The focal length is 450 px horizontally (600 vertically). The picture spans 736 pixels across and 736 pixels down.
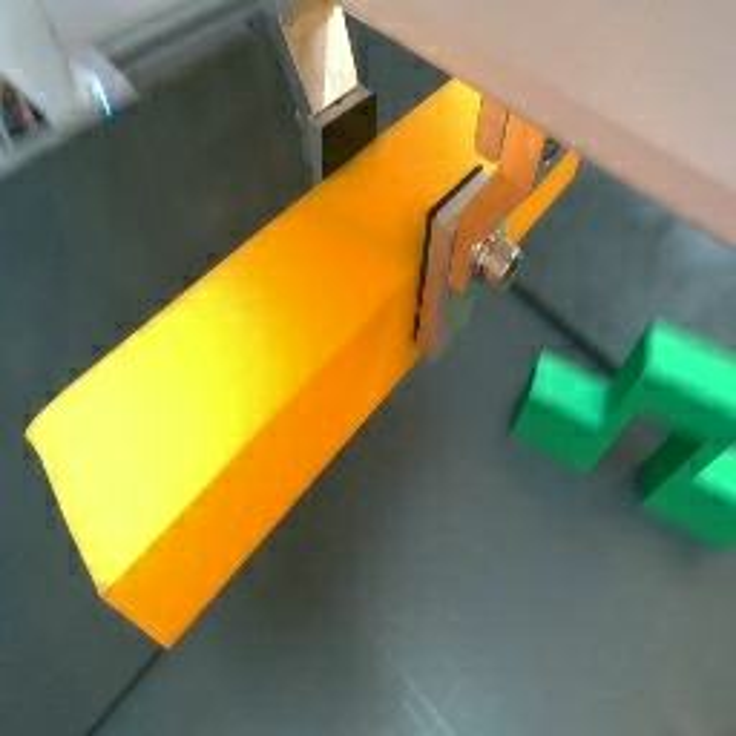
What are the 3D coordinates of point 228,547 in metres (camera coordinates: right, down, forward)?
(-0.031, 0.031, 0.106)

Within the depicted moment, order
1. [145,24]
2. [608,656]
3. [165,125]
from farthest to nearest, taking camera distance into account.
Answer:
[145,24] → [608,656] → [165,125]

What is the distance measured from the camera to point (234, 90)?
0.896 feet

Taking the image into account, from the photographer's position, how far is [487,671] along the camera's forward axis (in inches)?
10.90

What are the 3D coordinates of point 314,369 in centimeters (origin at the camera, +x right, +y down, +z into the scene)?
(-1.0, 0.0, 10.3)

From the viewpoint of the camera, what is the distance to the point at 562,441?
0.331 metres

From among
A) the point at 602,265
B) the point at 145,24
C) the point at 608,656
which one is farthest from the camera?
the point at 145,24

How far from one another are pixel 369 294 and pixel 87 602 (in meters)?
0.228

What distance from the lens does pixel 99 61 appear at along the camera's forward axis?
50.1 cm

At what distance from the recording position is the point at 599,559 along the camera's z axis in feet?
1.022

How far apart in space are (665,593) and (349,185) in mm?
314

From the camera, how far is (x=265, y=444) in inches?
3.88

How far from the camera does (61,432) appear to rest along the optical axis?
0.092 m

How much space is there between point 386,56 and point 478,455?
0.291 m

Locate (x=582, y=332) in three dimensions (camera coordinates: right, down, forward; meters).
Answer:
(0.197, -0.026, 0.396)

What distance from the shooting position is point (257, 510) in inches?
4.26

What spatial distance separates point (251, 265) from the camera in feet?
0.377

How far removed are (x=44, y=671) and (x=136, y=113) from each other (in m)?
0.227

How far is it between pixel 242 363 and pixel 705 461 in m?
0.306

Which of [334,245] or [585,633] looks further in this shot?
[585,633]

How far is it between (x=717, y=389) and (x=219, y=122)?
1.029 feet

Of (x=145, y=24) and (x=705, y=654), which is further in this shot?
(x=145, y=24)
